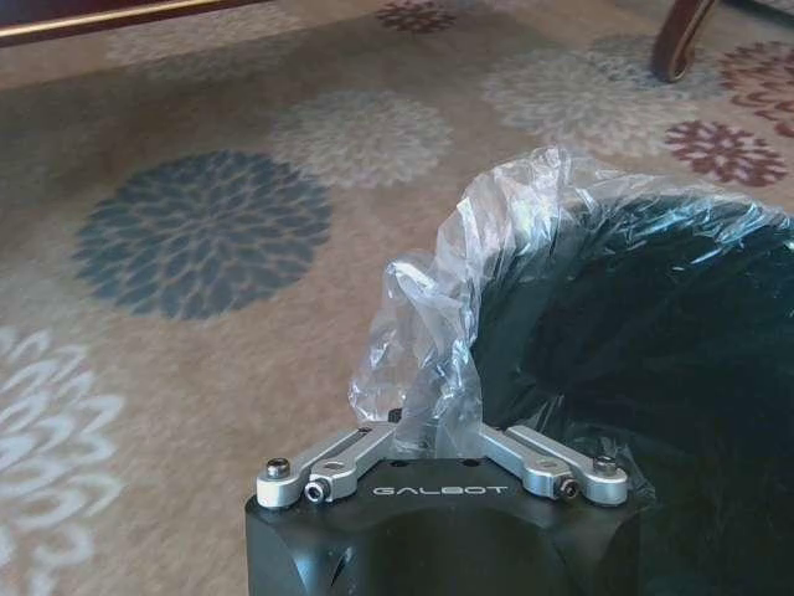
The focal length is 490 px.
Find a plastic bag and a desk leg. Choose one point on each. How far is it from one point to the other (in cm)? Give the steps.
Plastic bag: pixel (496, 273), depth: about 18.0 cm
Desk leg: pixel (680, 37), depth: about 99.8 cm
Offset across the image: about 76.4 cm
Depth offset = 99.8 - 18.0 = 81.8 cm
Distance = sqrt(offset across the image^2 + depth offset^2) = sqrt(76.4^2 + 81.8^2) = 111.9 cm
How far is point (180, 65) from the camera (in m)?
1.055
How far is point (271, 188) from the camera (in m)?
0.800
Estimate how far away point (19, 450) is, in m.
0.511
